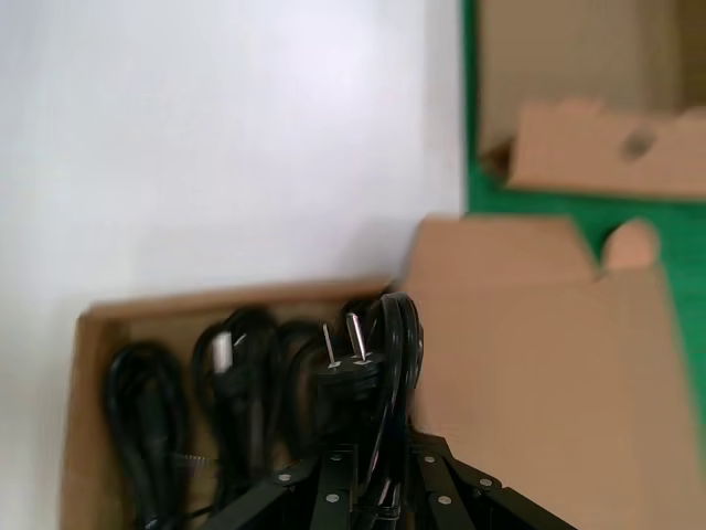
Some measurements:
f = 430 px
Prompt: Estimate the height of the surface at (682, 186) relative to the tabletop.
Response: 0.047 m.

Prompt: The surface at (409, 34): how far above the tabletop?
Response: 0.000 m.

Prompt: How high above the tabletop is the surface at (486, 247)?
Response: 0.031 m.

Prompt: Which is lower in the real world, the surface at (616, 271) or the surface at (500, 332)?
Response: The surface at (616, 271).

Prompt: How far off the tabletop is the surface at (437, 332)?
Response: 0.050 m.

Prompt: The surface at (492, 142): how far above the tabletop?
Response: 0.025 m.

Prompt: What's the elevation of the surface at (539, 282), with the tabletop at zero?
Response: 0.020 m.

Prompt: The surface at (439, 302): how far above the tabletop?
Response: 0.048 m.

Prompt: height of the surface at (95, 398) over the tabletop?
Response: 0.034 m.

